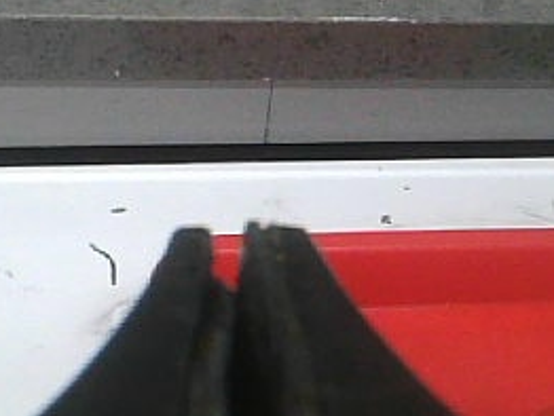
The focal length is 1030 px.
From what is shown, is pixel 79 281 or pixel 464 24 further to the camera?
pixel 464 24

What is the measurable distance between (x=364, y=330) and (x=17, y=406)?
15.11 inches

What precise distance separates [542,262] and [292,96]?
0.173 meters

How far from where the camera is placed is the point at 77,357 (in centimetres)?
48.2

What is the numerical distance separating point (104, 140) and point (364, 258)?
0.186 meters

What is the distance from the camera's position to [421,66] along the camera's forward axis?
1.975ft

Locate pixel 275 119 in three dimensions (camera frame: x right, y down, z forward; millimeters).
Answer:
(-1, -53, 619)

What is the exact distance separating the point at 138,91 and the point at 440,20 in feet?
0.587

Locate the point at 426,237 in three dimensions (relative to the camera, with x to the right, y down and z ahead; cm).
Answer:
(7.4, 1.4, 52.7)

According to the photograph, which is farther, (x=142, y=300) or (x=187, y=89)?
(x=187, y=89)

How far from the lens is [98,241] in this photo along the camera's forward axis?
0.555 metres

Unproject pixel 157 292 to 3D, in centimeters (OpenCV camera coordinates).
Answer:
(-1.2, 0.8, 10.5)

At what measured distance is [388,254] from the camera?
1.692 feet

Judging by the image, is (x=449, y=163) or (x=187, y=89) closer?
(x=187, y=89)

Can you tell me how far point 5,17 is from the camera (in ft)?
1.800

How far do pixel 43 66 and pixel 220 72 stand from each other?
10.0 cm

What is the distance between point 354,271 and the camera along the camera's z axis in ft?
1.698

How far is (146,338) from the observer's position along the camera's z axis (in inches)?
3.71

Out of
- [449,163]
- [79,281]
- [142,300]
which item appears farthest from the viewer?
[449,163]

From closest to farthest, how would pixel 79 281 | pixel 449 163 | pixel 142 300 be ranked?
pixel 142 300 < pixel 79 281 < pixel 449 163

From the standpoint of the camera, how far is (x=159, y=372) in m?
0.088

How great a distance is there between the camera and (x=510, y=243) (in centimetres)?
52.4

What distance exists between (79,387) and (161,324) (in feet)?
0.044
